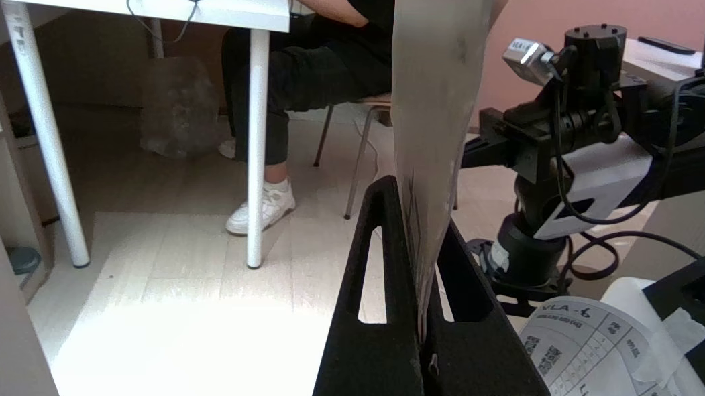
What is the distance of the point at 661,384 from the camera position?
0.676 feet

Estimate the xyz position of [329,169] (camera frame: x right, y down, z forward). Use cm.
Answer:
(-10.2, -12.2, 191.6)

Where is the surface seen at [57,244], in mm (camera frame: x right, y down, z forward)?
(-858, 135, 1273)

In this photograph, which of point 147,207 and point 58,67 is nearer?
point 147,207

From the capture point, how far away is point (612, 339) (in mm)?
241

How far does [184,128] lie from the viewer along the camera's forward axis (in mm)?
1703

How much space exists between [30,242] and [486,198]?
1621mm

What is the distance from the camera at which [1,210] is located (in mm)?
1057

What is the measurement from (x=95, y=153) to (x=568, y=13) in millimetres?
2223

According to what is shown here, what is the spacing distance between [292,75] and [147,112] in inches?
31.55

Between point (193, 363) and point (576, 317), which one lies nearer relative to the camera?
point (576, 317)

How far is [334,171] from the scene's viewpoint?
190.0 centimetres

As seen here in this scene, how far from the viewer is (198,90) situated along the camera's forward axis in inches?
66.06

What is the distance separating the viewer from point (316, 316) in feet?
3.919

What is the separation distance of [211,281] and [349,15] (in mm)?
834

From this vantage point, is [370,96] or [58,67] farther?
[58,67]

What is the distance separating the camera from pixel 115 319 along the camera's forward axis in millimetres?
1084
